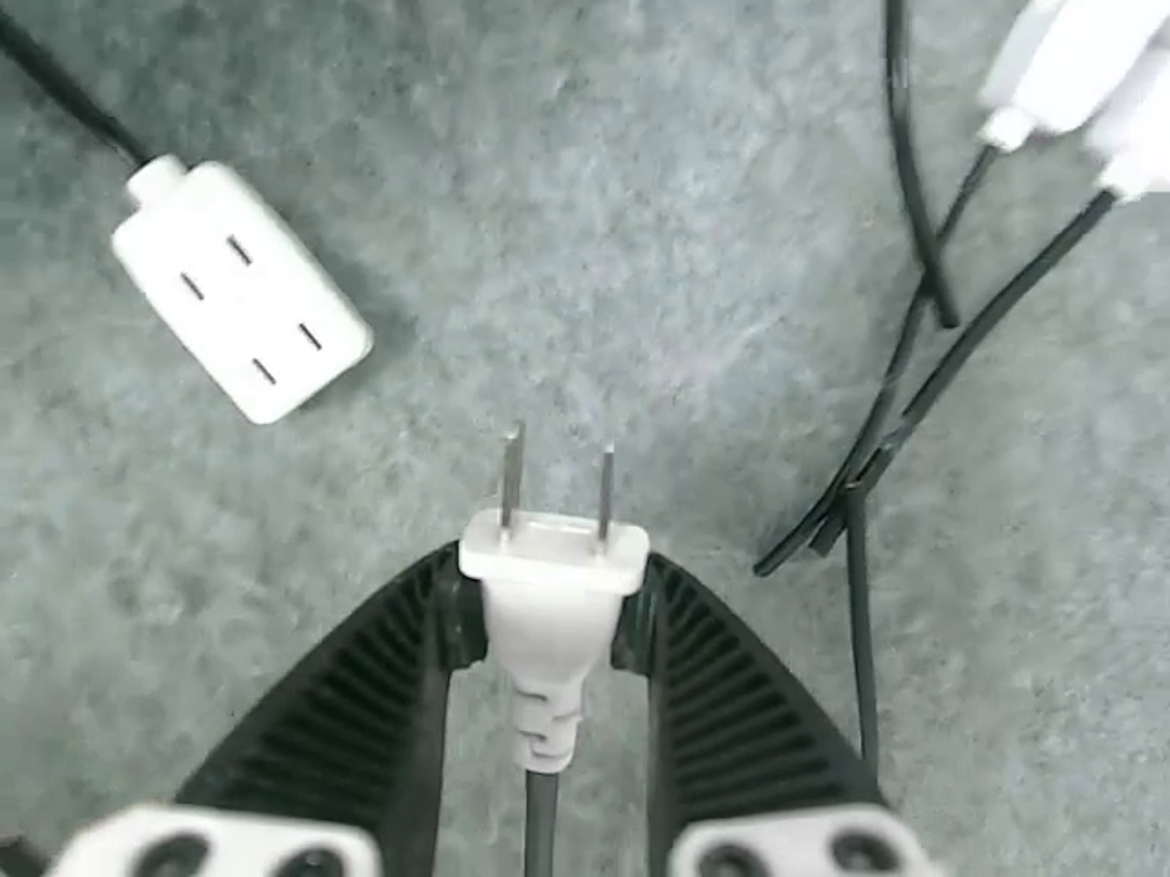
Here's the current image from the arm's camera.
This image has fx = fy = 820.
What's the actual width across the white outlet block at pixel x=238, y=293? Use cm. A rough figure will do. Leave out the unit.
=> 3
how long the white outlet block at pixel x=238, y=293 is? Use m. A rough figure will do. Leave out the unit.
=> 0.06
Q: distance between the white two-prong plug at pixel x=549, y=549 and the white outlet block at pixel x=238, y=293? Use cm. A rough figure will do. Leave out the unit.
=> 10
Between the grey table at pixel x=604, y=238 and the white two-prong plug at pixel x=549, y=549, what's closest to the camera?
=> white two-prong plug
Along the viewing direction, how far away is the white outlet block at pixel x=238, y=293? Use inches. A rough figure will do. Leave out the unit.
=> 7
